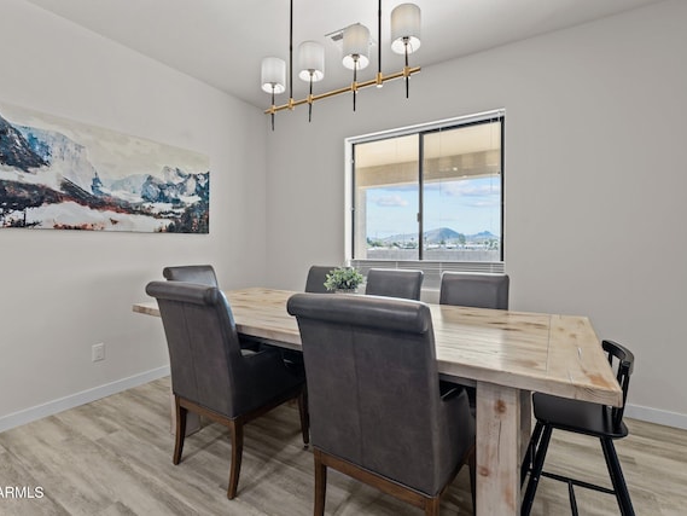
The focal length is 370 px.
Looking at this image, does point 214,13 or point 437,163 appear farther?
point 437,163

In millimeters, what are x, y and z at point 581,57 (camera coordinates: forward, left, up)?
(2607, -1689, 1423)

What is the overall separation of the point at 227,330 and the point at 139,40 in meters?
2.58

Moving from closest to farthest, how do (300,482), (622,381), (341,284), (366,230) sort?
(622,381) < (300,482) < (341,284) < (366,230)

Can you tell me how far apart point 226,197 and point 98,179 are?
1.25m

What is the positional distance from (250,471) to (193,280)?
57.7 inches

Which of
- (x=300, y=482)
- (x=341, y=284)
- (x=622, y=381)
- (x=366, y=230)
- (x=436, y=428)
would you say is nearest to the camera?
(x=436, y=428)

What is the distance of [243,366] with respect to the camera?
5.50ft

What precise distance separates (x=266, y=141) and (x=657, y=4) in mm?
3534

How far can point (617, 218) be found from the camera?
250cm

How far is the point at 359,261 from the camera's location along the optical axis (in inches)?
149

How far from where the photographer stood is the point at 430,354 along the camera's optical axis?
1084mm

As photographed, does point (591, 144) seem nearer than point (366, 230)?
Yes

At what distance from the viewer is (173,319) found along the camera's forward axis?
69.3 inches

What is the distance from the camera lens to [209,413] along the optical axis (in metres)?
1.76

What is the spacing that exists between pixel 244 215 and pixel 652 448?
12.5 ft

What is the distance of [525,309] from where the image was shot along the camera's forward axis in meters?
2.83

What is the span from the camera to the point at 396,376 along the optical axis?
1135 mm

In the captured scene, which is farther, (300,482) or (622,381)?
(300,482)

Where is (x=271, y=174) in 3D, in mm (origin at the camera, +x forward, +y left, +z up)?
(4288, 848, 974)

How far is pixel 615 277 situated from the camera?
8.28 ft

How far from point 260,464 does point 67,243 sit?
2050mm

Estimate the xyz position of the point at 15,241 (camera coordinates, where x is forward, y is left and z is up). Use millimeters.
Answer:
(2350, 2109, 108)
